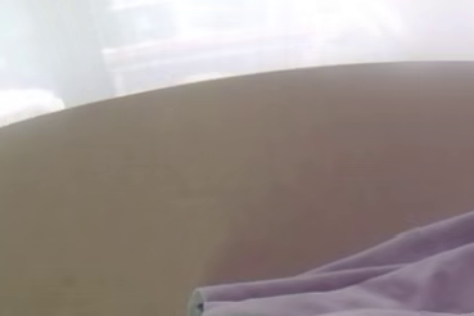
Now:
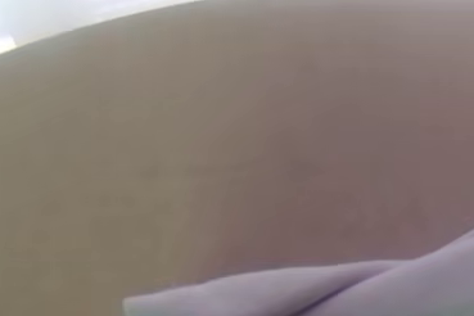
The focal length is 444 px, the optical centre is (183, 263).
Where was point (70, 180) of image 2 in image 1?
[124, 196]
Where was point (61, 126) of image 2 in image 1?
[116, 160]
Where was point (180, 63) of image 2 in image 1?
[200, 121]
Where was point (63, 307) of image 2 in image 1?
[118, 275]
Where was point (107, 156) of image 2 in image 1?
[149, 181]
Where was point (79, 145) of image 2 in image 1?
[130, 174]
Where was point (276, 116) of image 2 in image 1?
[265, 158]
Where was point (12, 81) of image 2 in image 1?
[78, 127]
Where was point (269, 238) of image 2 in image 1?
[256, 235]
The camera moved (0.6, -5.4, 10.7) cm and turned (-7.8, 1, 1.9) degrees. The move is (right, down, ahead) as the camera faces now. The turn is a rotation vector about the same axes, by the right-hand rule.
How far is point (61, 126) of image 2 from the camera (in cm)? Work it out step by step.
Same point in image 1: (116, 160)
Lens distortion: too large to triangulate
Depth by eye ≈ 24.8 cm
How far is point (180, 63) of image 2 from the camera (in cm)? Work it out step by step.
Same point in image 1: (200, 121)
Lens distortion: too large to triangulate
Depth by eye ≈ 25.7 cm
